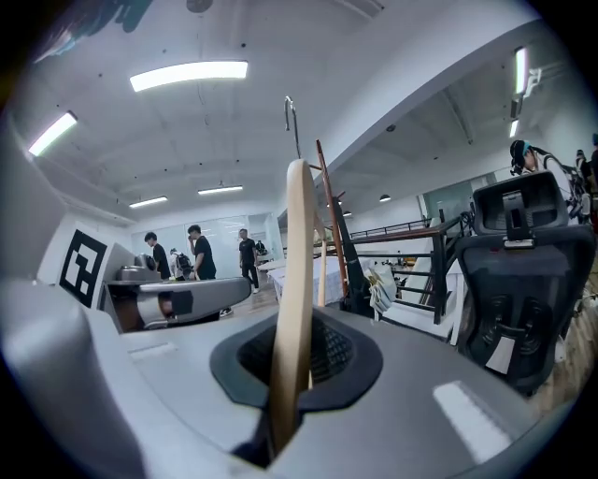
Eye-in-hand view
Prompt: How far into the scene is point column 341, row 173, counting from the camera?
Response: 471.4 centimeters, roughly.

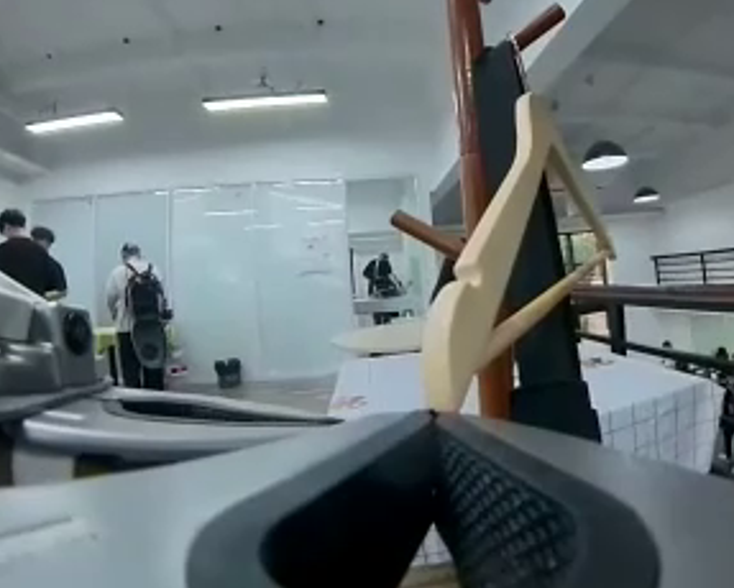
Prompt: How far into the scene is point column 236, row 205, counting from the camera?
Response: 458.6 centimeters, roughly.

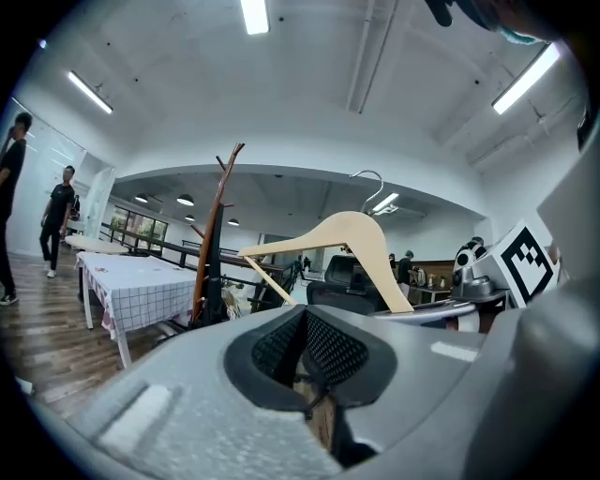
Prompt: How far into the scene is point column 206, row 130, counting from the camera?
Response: 171.2 centimeters, roughly.

